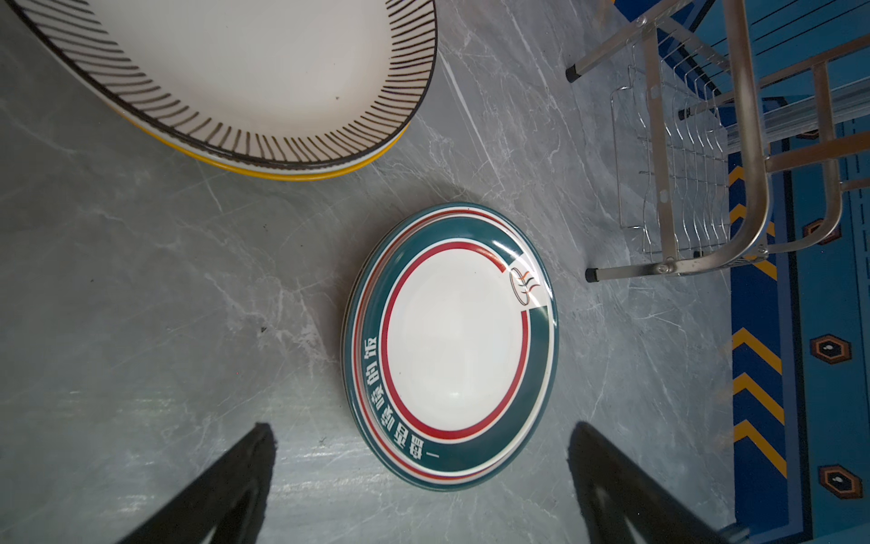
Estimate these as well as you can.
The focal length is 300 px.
Q: Check the distance from my fingertips to the plate @ (x=451, y=337).
A. 3.4 inches
B. 5.8 inches
C. 9.9 inches
A: B
